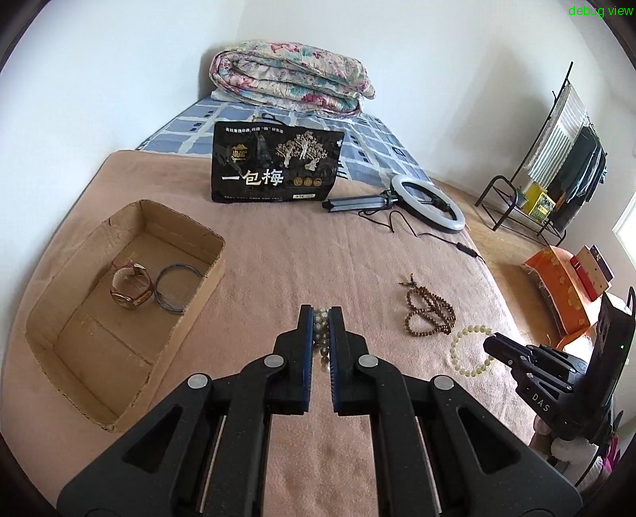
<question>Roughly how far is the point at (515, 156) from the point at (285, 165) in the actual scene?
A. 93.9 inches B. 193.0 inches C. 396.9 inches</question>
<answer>A</answer>
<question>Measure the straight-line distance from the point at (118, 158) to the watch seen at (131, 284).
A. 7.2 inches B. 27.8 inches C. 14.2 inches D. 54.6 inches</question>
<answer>C</answer>
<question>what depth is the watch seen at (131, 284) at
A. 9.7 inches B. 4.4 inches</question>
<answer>A</answer>
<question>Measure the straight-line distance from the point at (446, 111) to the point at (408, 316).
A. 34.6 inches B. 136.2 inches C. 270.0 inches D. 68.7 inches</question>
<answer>D</answer>
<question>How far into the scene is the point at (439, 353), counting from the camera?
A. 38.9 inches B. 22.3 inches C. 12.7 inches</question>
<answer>C</answer>
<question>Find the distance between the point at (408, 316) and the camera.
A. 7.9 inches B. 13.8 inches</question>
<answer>B</answer>
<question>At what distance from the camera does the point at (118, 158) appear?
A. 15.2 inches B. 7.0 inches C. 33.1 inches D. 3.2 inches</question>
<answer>A</answer>
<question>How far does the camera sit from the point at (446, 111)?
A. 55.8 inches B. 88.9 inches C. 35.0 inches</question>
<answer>A</answer>
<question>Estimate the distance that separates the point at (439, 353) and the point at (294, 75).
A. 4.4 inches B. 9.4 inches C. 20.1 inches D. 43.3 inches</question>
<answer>D</answer>
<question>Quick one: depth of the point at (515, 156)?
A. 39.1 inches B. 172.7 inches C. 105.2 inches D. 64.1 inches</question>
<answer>D</answer>
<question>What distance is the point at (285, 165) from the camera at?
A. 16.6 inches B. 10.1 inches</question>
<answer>A</answer>
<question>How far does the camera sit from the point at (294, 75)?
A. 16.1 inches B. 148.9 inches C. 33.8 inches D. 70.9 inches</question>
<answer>C</answer>
